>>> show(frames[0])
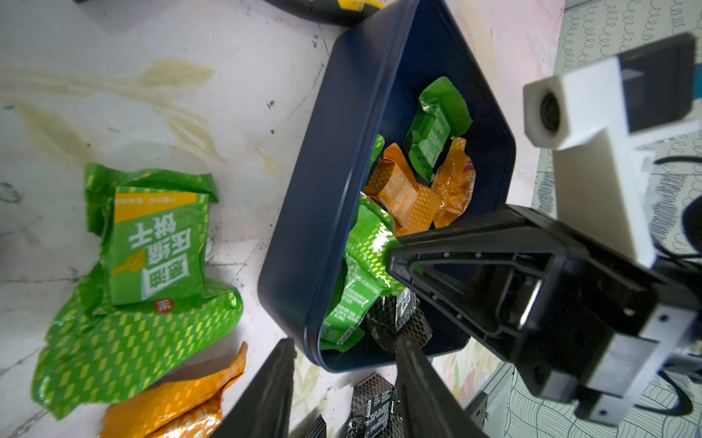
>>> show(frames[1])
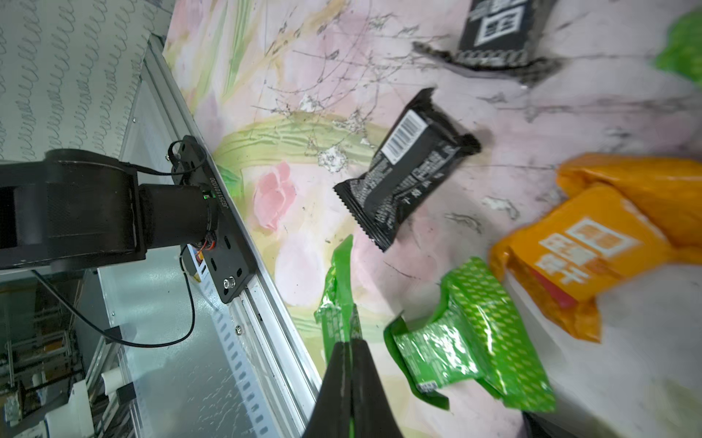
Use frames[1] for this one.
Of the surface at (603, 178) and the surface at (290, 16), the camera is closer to the surface at (603, 178).
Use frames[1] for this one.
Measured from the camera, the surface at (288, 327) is 23.3 centimetres away.
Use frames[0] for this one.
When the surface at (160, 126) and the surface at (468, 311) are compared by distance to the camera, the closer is the surface at (160, 126).
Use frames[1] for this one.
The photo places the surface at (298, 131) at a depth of 21.2 centimetres.
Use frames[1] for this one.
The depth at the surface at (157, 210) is 23.8 centimetres.
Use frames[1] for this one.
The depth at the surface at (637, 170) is 9.1 centimetres.
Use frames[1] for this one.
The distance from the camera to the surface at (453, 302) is 13.3 centimetres.
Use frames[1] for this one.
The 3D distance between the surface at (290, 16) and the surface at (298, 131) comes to 9.2 centimetres.
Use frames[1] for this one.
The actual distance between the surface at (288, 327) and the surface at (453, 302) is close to 16.1 centimetres.
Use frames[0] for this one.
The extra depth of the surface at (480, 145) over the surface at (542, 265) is 13.4 centimetres.
